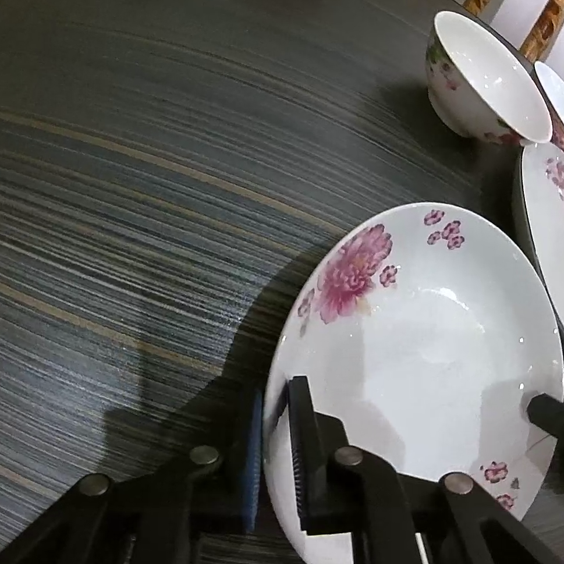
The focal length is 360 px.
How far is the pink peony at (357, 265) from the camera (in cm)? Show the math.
True size ≈ 4.5 cm
Edges: (320, 314), (384, 230)
Size in pixels = √((384 − 320)² + (314 − 230)²) = 106 px
Distance = focal length × true size / size in pixels = 360 × 4.5 / 106 = 15.3 cm
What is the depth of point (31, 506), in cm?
10.4
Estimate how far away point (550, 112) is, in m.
0.20
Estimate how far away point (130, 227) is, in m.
0.14
